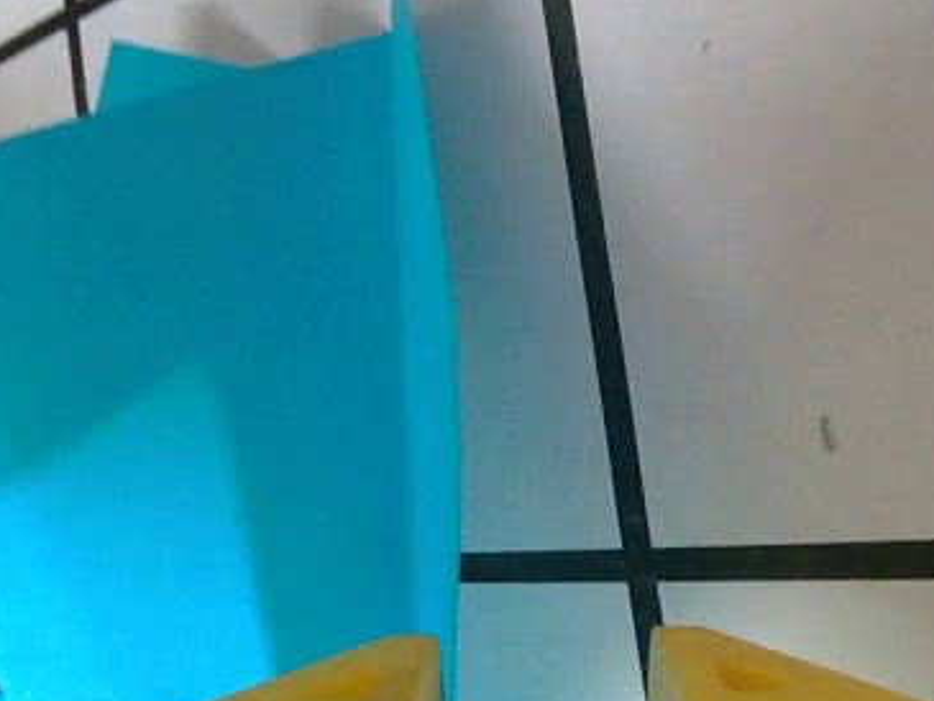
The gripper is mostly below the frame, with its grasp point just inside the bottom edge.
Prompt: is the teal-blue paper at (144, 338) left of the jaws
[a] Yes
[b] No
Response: [a]

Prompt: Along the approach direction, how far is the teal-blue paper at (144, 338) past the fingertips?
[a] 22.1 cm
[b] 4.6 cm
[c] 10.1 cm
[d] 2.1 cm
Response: [b]

